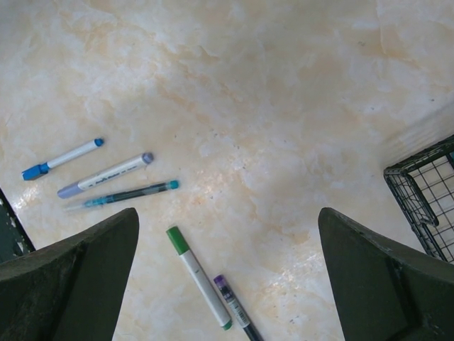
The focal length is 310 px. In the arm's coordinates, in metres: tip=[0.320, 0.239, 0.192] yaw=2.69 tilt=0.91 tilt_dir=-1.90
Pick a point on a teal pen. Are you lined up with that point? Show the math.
Teal pen: at (159, 187)
Where the gripper would land if lowered vertically: (257, 198)
Offset right in the picture ≈ -0.106 m
Offset up in the picture ≈ 0.010 m
Picture right, in the arm's axes = (cos(yaw), sin(yaw)) = (cos(2.69), sin(2.69)) = (-0.900, 0.436)
Picture up, in the arm's axes = (-sin(yaw), cos(yaw)) = (-0.436, -0.900)
Move = offset right · picture right + offset up · picture up = -0.106 · (-0.900, 0.436) + 0.010 · (-0.436, -0.900) = (0.091, -0.055) m
Target = tip + move = (0.320, 0.239) + (0.091, -0.055) = (0.411, 0.184) m
Length of the move = √(0.091² + (-0.055)²) = 0.106 m
Lined up (within 0.02 m)? 0.106 ≥ 0.02, so no
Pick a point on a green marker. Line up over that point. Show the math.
Green marker: at (203, 283)
Where the gripper would land if lowered vertically: (257, 198)
Offset right in the picture ≈ -0.056 m
Offset up in the picture ≈ -0.091 m
Picture right, in the arm's axes = (cos(yaw), sin(yaw)) = (cos(2.69), sin(2.69)) = (-0.900, 0.436)
Picture up, in the arm's axes = (-sin(yaw), cos(yaw)) = (-0.436, -0.900)
Move = offset right · picture right + offset up · picture up = -0.056 · (-0.900, 0.436) + (-0.091) · (-0.436, -0.900) = (0.090, 0.057) m
Target = tip + move = (0.320, 0.239) + (0.090, 0.057) = (0.410, 0.296) m
Length of the move = √(0.090² + 0.057²) = 0.107 m
Lined up to begin with (within 0.02 m)? 0.107 ≥ 0.02, so no
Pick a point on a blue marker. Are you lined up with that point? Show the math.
Blue marker: at (38, 170)
Where the gripper would land if lowered vertically: (257, 198)
Offset right in the picture ≈ -0.257 m
Offset up in the picture ≈ 0.028 m
Picture right, in the arm's axes = (cos(yaw), sin(yaw)) = (cos(2.69), sin(2.69)) = (-0.900, 0.436)
Picture up, in the arm's axes = (-sin(yaw), cos(yaw)) = (-0.436, -0.900)
Move = offset right · picture right + offset up · picture up = -0.257 · (-0.900, 0.436) + 0.028 · (-0.436, -0.900) = (0.219, -0.137) m
Target = tip + move = (0.320, 0.239) + (0.219, -0.137) = (0.539, 0.102) m
Length of the move = √(0.219² + (-0.137)²) = 0.258 m
Lined up (within 0.02 m)? 0.258 ≥ 0.02, so no
